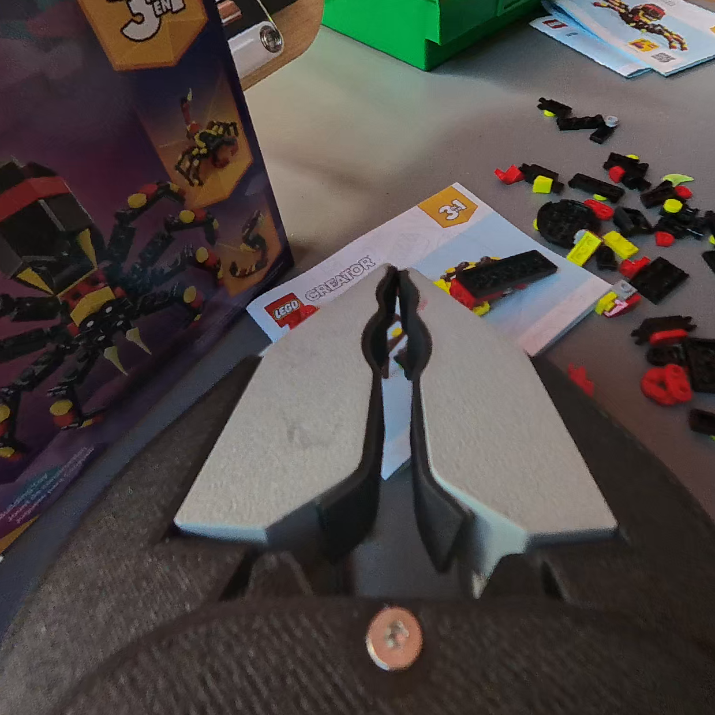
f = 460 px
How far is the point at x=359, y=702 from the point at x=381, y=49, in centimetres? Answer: approximately 39.2 cm
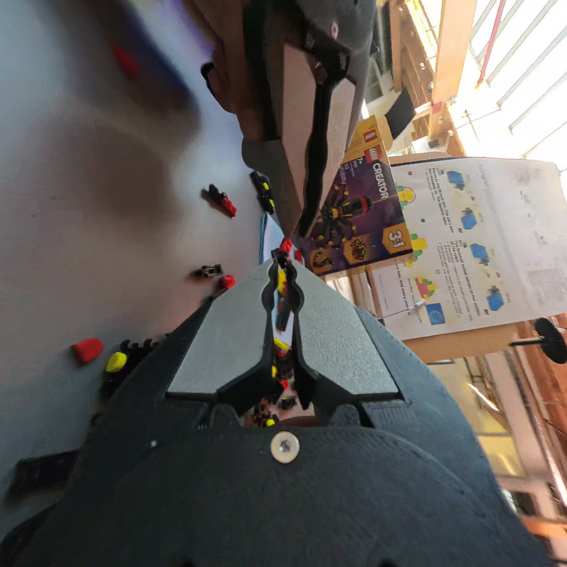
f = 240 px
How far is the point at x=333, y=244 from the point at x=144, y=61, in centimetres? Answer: approximately 24.9 cm
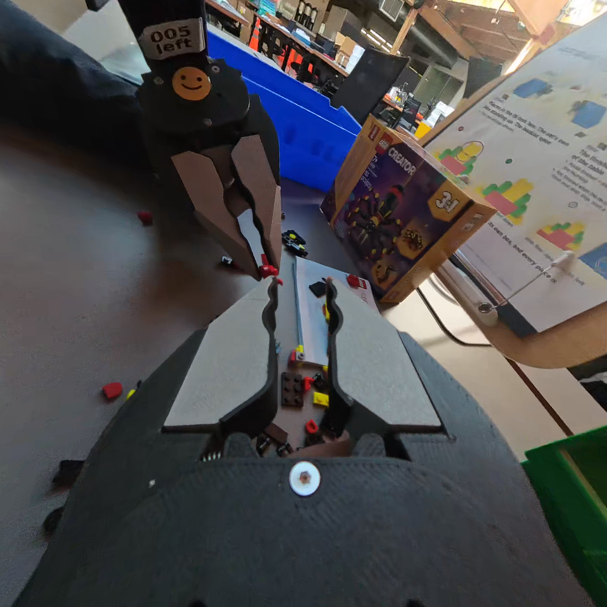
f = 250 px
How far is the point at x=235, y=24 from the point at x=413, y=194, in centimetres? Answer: approximately 301.0 cm
